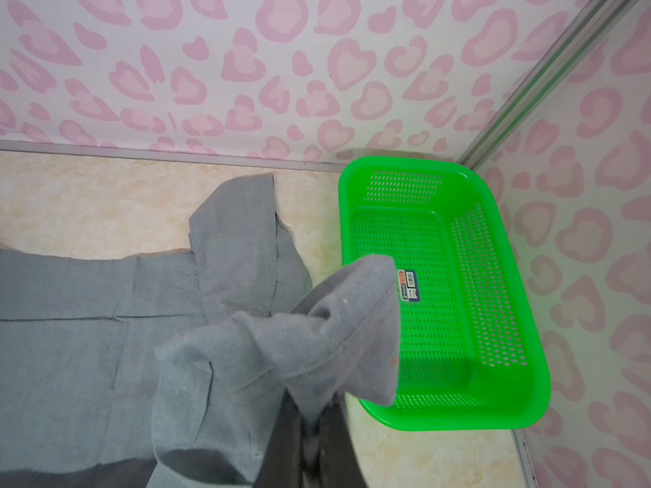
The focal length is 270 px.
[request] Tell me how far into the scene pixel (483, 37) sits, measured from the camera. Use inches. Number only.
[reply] 16.1
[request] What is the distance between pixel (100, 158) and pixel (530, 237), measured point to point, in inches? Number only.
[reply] 31.0
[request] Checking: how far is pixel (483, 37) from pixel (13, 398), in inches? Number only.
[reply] 31.1
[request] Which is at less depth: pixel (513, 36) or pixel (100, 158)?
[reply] pixel (513, 36)
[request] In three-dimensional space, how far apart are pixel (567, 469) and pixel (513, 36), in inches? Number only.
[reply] 23.1
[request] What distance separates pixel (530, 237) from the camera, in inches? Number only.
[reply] 19.2
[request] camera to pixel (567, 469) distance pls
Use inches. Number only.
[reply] 16.4
